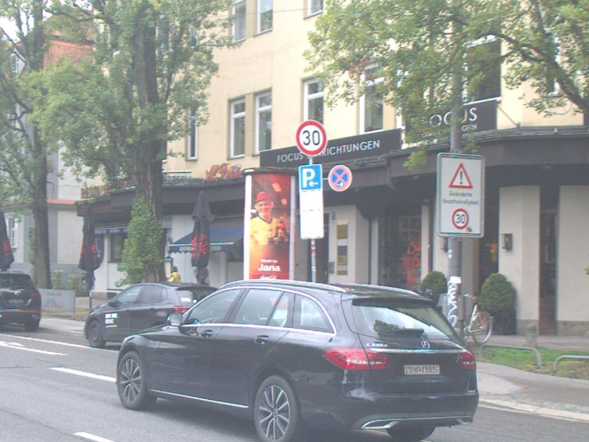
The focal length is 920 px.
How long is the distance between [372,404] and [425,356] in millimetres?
616

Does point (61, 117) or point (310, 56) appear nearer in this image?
point (310, 56)

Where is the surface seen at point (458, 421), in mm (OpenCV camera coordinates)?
(1305, 1527, 7478)

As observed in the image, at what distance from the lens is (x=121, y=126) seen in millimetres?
27813

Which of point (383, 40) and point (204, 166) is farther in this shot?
point (204, 166)

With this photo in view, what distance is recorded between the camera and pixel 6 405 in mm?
10352

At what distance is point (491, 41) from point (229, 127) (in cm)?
2104

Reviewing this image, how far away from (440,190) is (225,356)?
1055 cm

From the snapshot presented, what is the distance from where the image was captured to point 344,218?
30.9m

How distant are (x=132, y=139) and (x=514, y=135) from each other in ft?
37.0

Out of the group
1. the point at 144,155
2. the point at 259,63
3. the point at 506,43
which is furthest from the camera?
the point at 259,63

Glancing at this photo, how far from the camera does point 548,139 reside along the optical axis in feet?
73.2

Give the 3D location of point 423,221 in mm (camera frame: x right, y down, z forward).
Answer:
(3832, 15, 27948)

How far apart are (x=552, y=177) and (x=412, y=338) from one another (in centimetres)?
1679

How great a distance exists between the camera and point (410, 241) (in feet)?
105

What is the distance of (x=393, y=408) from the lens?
724 cm

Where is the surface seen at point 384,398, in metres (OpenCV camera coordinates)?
(0.71, 1.32, 7.27)

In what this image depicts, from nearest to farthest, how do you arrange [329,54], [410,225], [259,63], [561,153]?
[329,54] → [561,153] → [410,225] → [259,63]

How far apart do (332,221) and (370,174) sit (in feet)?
11.7

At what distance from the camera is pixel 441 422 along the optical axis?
24.5 ft

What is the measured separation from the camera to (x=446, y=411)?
739 cm

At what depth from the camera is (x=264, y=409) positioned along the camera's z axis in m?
8.48

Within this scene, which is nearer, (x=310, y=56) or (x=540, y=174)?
(x=310, y=56)
